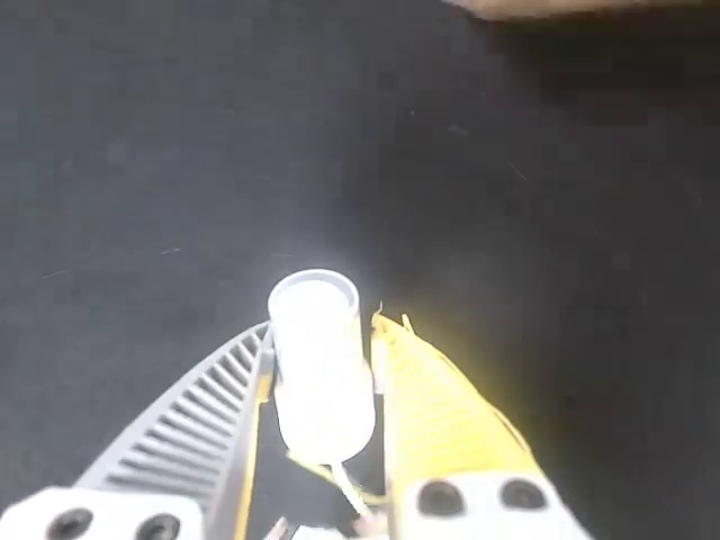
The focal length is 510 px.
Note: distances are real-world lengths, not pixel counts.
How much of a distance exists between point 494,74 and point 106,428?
174 millimetres

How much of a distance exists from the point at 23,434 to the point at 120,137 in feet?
0.375

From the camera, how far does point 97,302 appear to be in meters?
0.165

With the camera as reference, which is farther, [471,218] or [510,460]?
[471,218]

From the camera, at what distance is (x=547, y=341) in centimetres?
17.2

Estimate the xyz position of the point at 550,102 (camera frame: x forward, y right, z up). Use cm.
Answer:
(14.6, 5.8, 4.5)

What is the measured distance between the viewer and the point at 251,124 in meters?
0.146

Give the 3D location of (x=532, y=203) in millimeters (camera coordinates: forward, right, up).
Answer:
(156, 57, 18)

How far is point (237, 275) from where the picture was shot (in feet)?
0.534

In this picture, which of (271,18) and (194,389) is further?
(271,18)

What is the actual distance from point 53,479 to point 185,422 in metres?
0.137

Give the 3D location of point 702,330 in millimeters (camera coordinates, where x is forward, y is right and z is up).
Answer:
(170, 118, -22)

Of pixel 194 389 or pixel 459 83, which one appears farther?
pixel 459 83

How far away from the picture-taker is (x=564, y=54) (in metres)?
0.142

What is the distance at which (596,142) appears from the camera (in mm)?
150

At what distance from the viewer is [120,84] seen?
5.56 inches

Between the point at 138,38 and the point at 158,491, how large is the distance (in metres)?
0.114

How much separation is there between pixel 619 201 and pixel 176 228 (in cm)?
13.5

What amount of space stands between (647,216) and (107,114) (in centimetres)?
16.2

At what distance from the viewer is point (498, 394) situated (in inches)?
7.07

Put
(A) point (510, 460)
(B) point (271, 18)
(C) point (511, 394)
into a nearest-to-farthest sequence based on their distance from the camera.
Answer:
(A) point (510, 460), (B) point (271, 18), (C) point (511, 394)

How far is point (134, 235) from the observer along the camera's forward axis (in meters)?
0.157

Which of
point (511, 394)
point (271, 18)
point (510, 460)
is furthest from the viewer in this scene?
point (511, 394)
